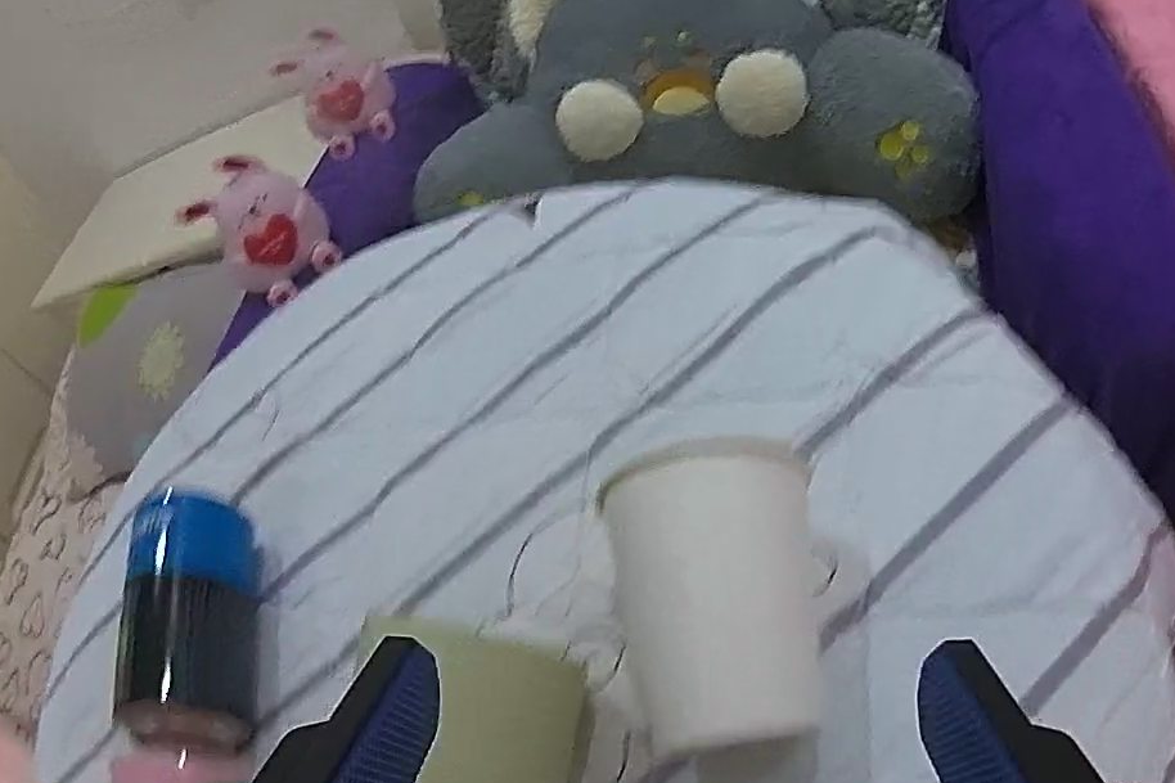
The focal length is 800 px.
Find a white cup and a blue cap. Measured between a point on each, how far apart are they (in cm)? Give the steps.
White cup: at (728, 585), depth ≈ 22.3 cm
Blue cap: at (185, 532), depth ≈ 30.5 cm
Offset across the image ≈ 23.4 cm
Depth offset = 30.5 - 22.3 = 8.2 cm
Distance = √(offset across the image² + depth offset²) = √(23.4² + 8.2²) = 24.8 cm
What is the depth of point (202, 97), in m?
1.266
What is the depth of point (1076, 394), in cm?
50.3
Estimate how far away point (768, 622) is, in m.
0.220
